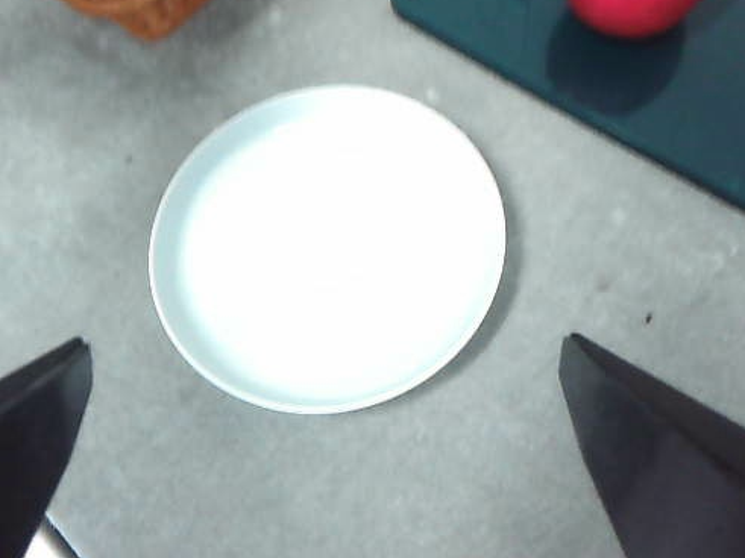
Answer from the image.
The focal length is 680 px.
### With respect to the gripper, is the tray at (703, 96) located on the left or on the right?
right

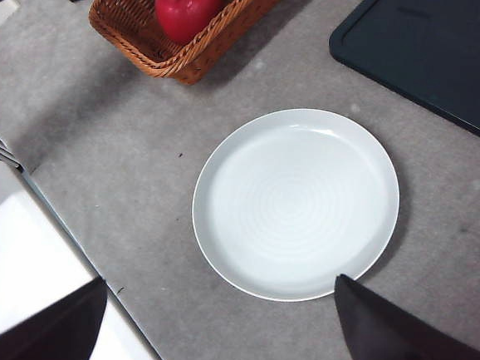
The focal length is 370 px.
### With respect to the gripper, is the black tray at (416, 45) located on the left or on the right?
right

